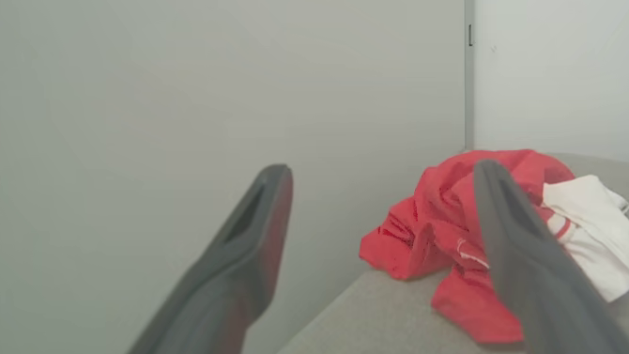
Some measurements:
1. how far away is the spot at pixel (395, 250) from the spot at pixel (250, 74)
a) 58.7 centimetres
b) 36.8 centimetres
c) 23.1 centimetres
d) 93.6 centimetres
c
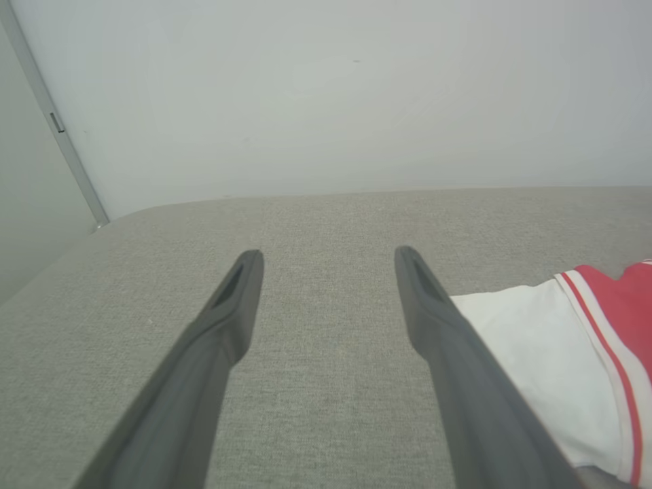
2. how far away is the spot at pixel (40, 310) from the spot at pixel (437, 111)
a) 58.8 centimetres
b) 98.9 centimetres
a
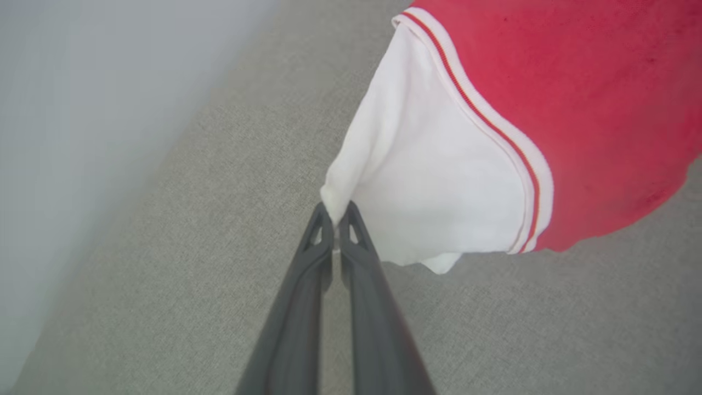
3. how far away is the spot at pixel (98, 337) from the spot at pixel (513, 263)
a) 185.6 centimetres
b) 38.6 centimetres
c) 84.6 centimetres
b
